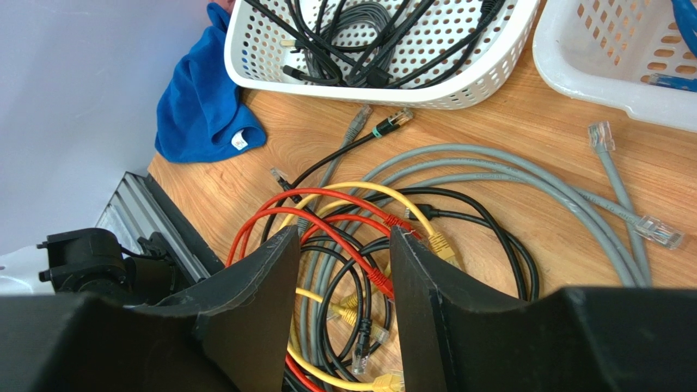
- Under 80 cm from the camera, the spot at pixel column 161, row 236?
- yes
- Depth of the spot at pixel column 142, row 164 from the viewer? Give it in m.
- Close to 0.713 m.
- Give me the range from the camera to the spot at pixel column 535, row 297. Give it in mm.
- Around 253 mm.
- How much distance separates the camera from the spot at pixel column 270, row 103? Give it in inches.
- Its depth is about 19.7 in.
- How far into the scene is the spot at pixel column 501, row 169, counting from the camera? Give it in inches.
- I'd say 11.0 in.
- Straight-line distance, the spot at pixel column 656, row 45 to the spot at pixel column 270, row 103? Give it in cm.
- Estimated: 41.5 cm.
